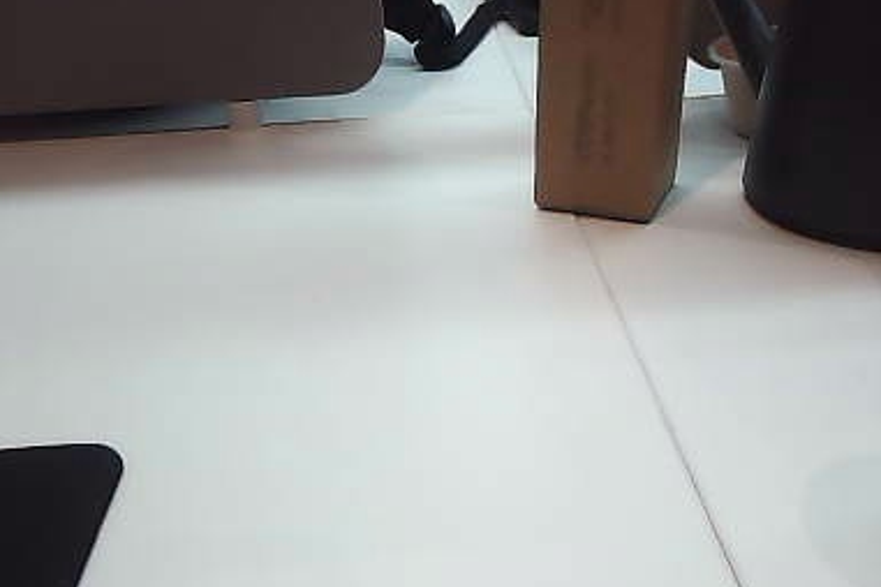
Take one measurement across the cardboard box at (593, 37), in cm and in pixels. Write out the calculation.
Physical span ≈ 7.3 cm
Opposite edges: (542, 36), (687, 40)
Span in the image = √((687 - 542)² + (40 - 36)²) = 145 px
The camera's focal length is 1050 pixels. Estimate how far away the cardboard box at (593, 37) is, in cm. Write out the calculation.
Distance = focal length · physical span / span in the image = 1050 · 7.3 / 145 = 52.9 cm
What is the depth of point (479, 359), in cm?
44.6
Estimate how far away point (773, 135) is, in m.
0.544
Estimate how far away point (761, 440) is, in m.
0.386
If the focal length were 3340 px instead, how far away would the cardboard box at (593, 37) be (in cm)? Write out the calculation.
Distance = focal length · physical span / span in the image = 3340 · 7.3 / 145 = 168.2 cm
